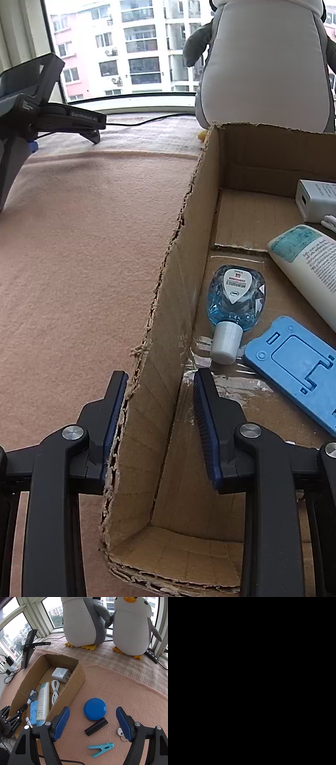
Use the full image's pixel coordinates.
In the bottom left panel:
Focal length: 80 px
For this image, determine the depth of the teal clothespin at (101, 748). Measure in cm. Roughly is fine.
13cm.

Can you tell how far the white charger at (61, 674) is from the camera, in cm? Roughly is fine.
20cm.

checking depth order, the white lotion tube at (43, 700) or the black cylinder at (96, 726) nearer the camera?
The black cylinder.

